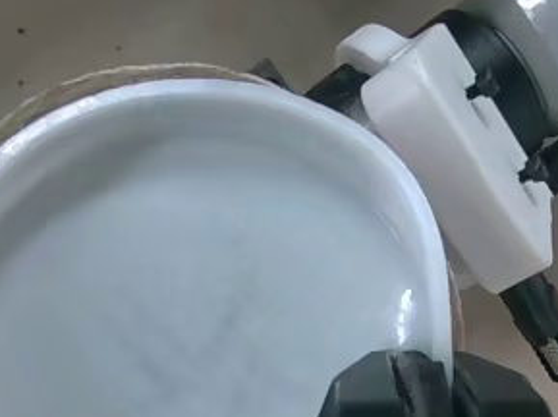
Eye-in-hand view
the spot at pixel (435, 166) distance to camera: 15.6 centimeters
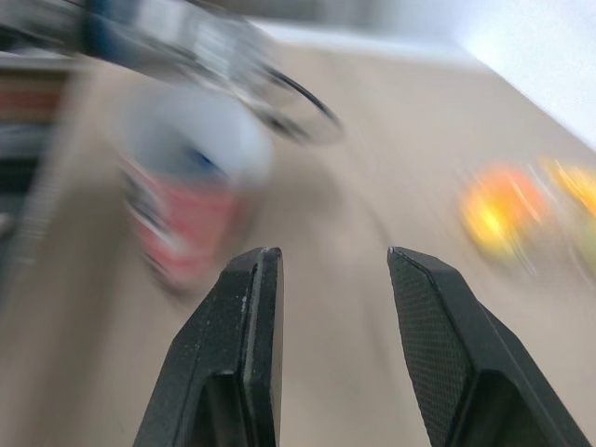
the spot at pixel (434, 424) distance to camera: 7.1 centimeters
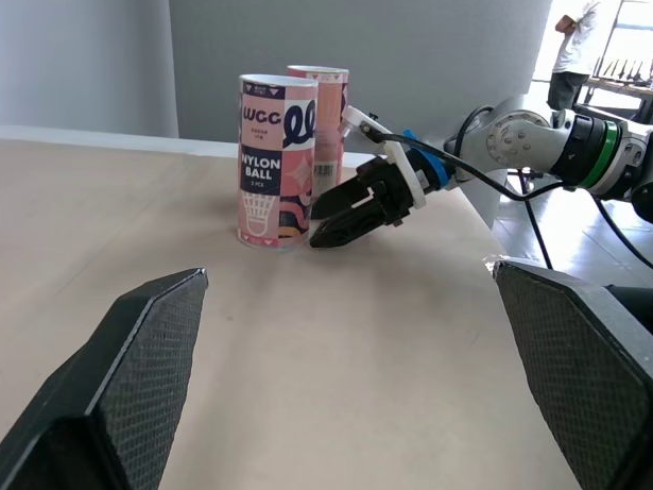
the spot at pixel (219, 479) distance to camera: 19.6 centimeters
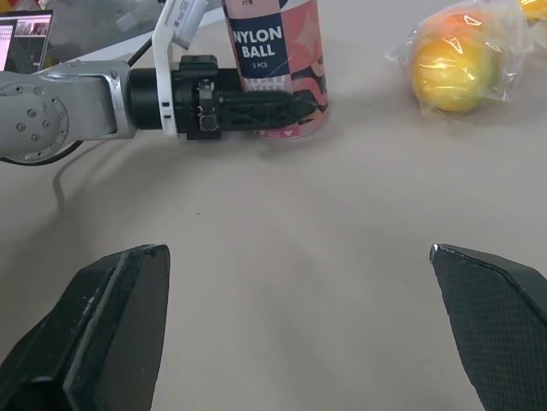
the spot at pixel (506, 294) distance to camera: 7.2 centimeters
